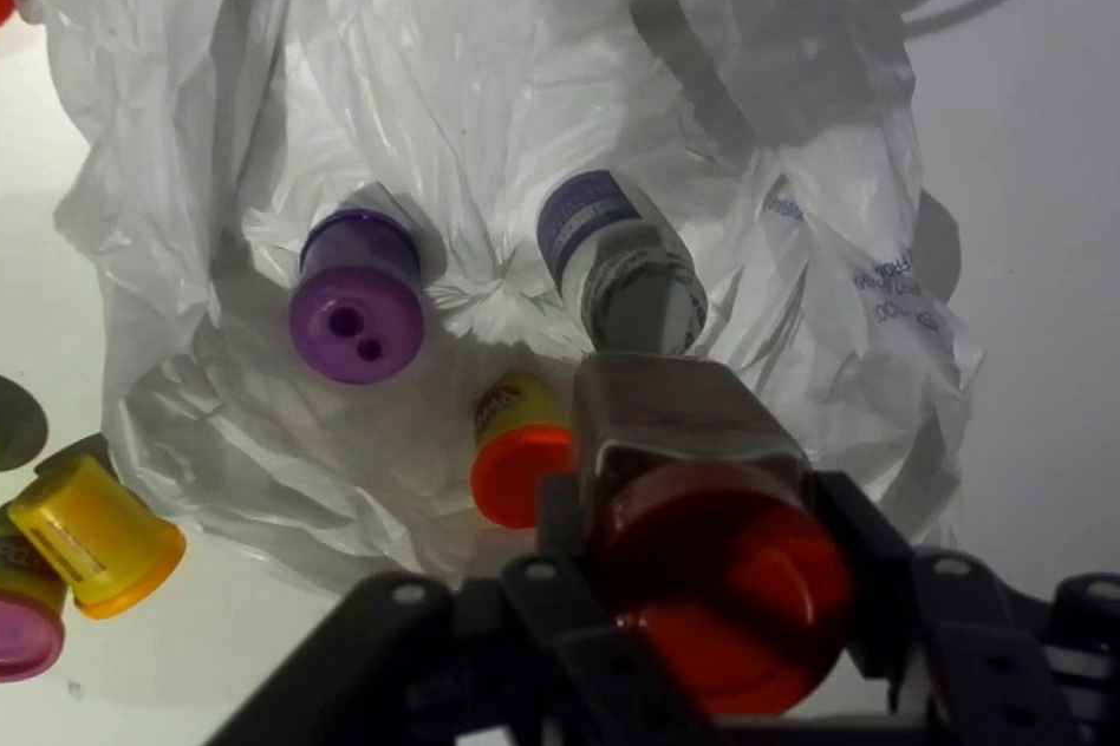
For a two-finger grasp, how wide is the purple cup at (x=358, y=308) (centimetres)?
Roughly 4.1 cm.
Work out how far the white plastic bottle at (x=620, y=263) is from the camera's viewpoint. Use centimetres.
Roughly 27.3 cm.
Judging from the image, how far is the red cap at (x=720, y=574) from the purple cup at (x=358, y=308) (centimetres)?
Roughly 18.6 cm.
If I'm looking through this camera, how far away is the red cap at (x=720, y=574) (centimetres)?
Roughly 13.5 cm.
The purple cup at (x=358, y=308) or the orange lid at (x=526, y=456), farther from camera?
The orange lid.
